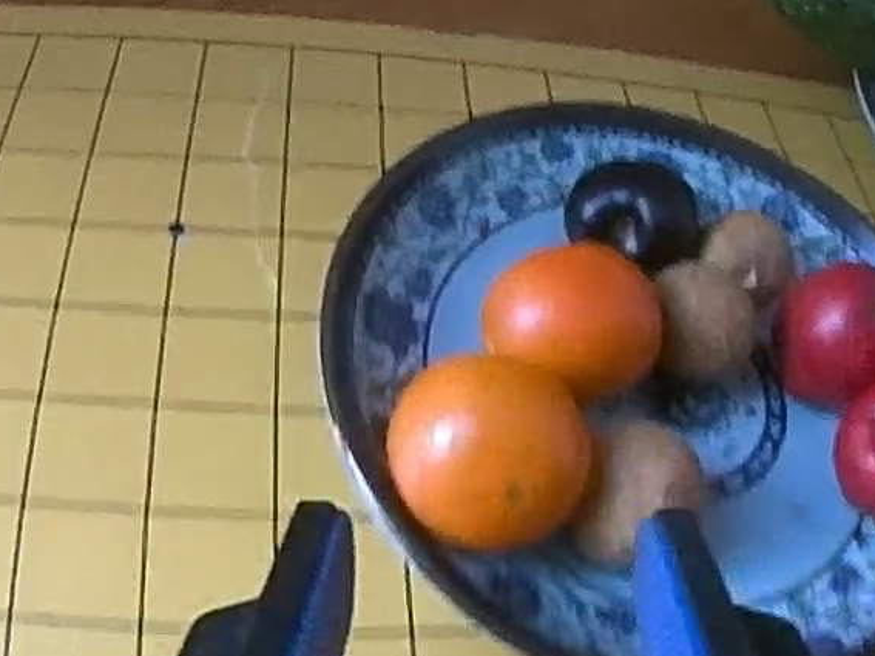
Q1. The arm nudges the orange at column 488, row 436 directly toward the small brown fruit at column 650, row 471. In which image direction does the orange at column 488, row 436 move, right or left?
A1. right

Q2. To push the small brown fruit at column 650, row 471 toward the orange at column 488, row 436, should I put my hand on the left or right side of the small brown fruit at column 650, row 471, as seen from the camera?
A2. right

